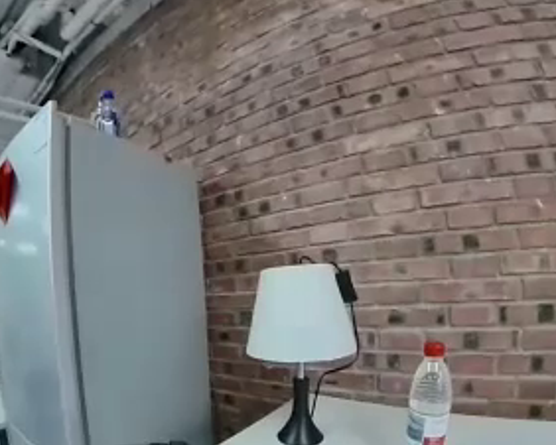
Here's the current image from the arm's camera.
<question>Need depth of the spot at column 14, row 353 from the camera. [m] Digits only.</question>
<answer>0.518</answer>
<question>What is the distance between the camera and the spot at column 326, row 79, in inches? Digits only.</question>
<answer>37.5</answer>
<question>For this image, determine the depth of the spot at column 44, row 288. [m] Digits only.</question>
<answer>0.467</answer>
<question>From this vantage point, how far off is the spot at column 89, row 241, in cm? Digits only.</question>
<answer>56.7</answer>
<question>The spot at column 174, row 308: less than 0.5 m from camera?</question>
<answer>No</answer>
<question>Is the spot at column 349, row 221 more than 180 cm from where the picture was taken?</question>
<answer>No</answer>
